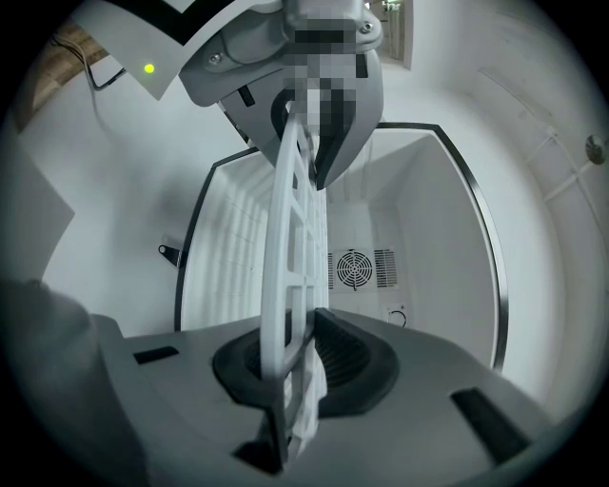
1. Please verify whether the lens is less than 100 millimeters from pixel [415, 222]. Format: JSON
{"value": false}
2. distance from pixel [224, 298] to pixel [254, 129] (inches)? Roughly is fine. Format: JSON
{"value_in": 10}
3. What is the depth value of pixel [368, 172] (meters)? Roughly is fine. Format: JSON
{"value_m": 0.27}
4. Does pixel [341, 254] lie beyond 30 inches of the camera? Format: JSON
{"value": false}
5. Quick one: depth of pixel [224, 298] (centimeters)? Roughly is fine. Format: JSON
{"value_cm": 23}
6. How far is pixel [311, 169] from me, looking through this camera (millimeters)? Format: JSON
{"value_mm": 113}
